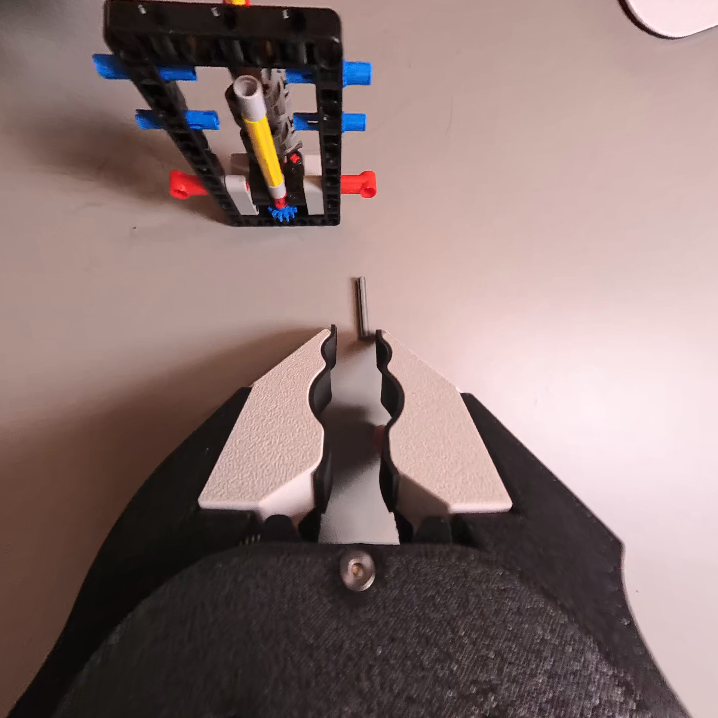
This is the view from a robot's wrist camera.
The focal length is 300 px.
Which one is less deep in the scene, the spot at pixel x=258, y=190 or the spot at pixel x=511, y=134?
the spot at pixel x=258, y=190

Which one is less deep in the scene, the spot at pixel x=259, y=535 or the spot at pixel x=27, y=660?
the spot at pixel x=259, y=535

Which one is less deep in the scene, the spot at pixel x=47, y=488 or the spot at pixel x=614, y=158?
the spot at pixel x=47, y=488

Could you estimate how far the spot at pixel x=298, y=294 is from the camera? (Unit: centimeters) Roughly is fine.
approx. 16 cm

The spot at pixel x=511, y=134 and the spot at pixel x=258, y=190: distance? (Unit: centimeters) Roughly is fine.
approx. 15 cm

